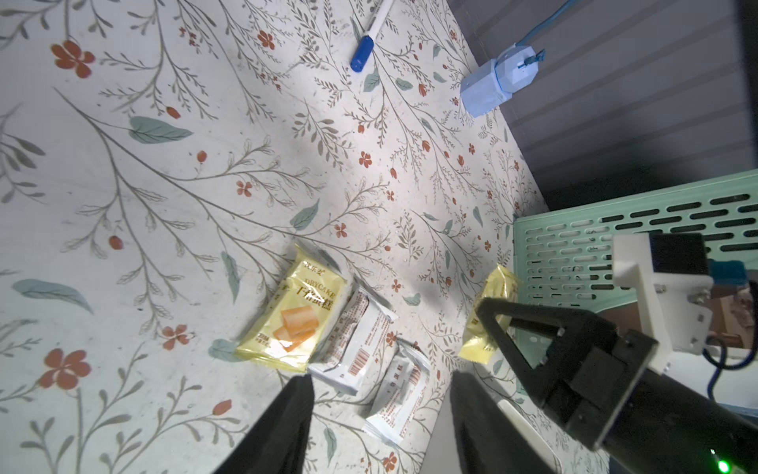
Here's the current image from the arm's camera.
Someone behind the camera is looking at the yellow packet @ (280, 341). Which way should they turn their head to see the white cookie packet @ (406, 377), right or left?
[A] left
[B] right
[B] right
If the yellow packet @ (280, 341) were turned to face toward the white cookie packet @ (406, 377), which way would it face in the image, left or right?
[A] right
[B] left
[A] right
